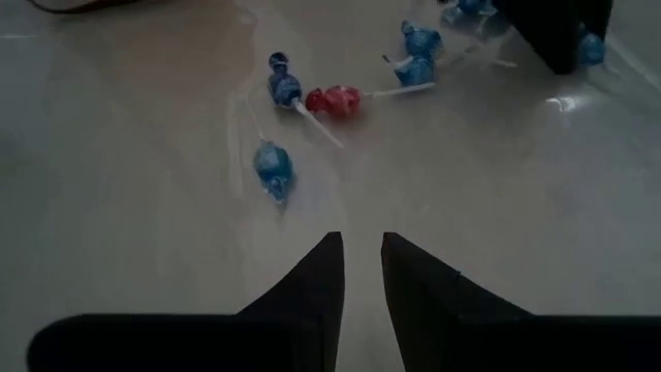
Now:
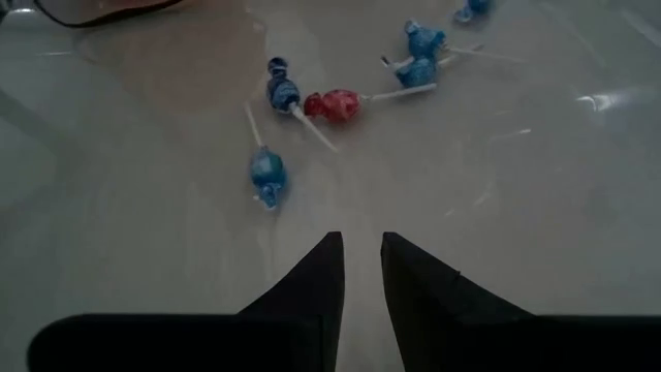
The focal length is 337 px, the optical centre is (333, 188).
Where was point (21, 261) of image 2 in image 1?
[8, 259]
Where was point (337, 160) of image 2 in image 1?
[340, 155]
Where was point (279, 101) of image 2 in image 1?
[282, 96]
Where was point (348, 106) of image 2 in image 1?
[350, 103]
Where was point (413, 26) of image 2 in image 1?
[410, 26]
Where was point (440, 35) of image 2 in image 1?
[436, 36]
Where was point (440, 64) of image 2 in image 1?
[437, 64]
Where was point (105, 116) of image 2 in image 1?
[94, 107]
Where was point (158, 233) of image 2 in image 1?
[160, 227]
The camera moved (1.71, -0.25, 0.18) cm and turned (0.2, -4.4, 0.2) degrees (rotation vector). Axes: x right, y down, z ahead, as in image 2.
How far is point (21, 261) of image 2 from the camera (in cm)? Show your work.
In image 1: (8, 259)
Lens distortion: small
With the camera's turn undone = (8, 259) rotated by (-0.2, 4.4, -0.2) degrees = (55, 256)
Shift in x = 55 - 21 = 34 px
Pixels from centre = 55 - 333 = -278 px
Depth = (focal length * move right - pixels from centre * move ahead) / shift = (337 * 1.71 - (-278) * 0.18) / 34 = (576.27 - (-50.04)) / 34 = 626.31 / 34 = 18.4 cm
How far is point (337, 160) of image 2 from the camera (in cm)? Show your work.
In image 1: (340, 155)
Lens distortion: small
With the camera's turn undone = (340, 155) rotated by (-0.2, 4.4, -0.2) degrees = (366, 156)
Shift in x = 366 - 337 = 29 px
Pixels from centre = 366 - 333 = 33 px
Depth = (focal length * move right - pixels from centre * move ahead) / shift = (337 * 1.71 - 33 * 0.18) / 29 = (576.27 - 5.94) / 29 = 570.33 / 29 = 19.7 cm
